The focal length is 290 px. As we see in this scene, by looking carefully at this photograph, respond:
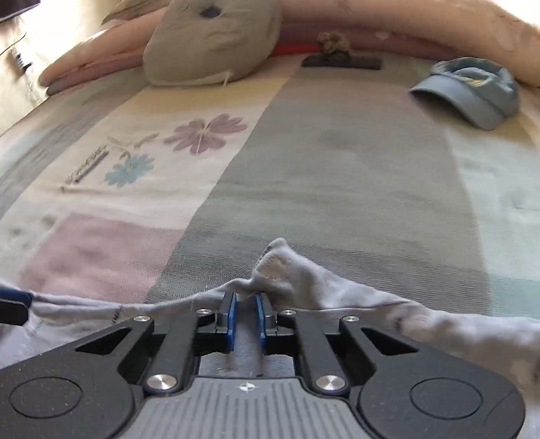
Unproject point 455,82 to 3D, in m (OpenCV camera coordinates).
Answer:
(0.287, -0.212, 0.333)

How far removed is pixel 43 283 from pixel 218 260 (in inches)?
7.14

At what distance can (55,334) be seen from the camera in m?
0.160

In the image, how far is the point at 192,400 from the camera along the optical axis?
4.9cm

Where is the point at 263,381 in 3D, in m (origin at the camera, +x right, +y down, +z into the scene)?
(-0.001, 0.035, 0.055)

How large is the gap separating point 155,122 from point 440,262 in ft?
1.410

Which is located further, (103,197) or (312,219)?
(103,197)

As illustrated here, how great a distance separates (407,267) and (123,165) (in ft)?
1.117

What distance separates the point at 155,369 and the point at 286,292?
0.333 ft

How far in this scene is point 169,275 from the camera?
201mm

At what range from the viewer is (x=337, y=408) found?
47 mm

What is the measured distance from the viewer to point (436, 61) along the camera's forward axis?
1.731 ft

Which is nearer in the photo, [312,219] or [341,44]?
[312,219]

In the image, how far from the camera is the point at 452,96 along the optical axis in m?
0.318

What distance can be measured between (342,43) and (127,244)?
0.520m

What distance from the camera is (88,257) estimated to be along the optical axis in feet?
0.736

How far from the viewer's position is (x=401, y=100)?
36.8 centimetres

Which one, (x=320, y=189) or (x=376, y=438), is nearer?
(x=376, y=438)

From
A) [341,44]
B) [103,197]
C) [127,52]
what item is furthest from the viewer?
[127,52]

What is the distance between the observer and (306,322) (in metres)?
0.091

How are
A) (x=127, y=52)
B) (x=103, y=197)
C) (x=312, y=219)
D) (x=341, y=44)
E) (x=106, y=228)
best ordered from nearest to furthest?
1. (x=312, y=219)
2. (x=106, y=228)
3. (x=103, y=197)
4. (x=341, y=44)
5. (x=127, y=52)

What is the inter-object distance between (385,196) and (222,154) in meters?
0.179

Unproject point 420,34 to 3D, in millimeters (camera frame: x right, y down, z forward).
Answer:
(361, -436, 497)
